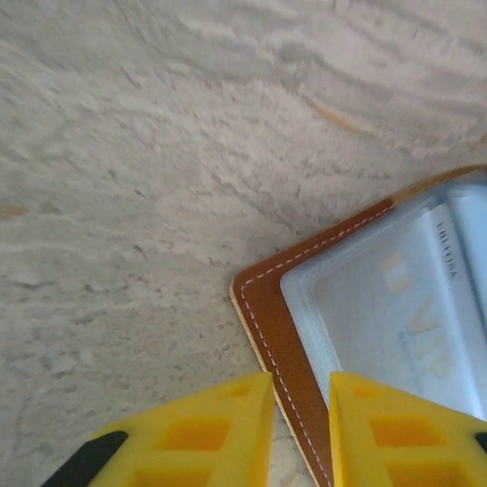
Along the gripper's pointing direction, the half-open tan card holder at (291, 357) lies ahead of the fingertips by 0.02 meters.
